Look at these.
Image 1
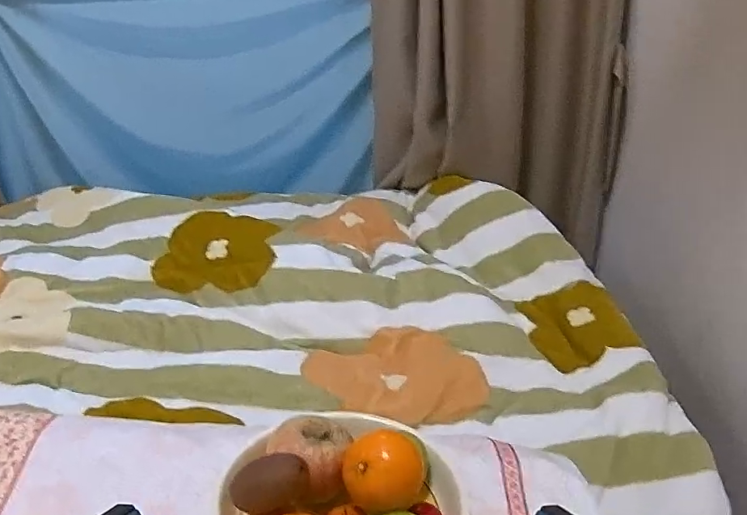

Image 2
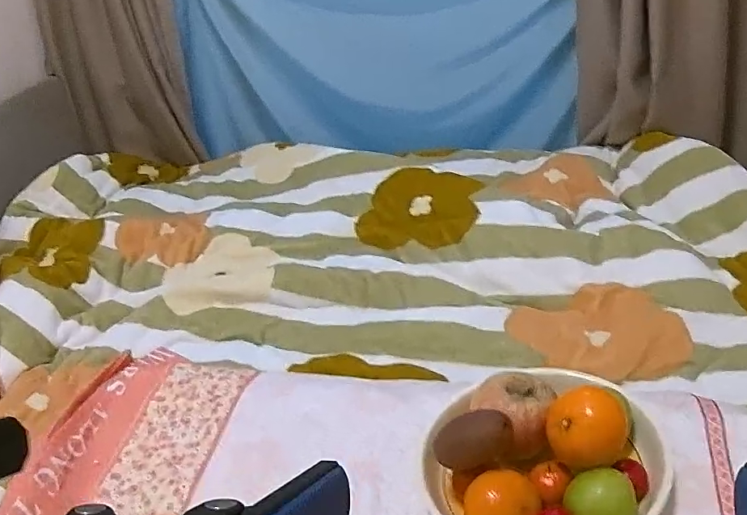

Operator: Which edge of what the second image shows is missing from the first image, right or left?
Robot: Left
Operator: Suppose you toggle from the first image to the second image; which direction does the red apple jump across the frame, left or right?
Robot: Right
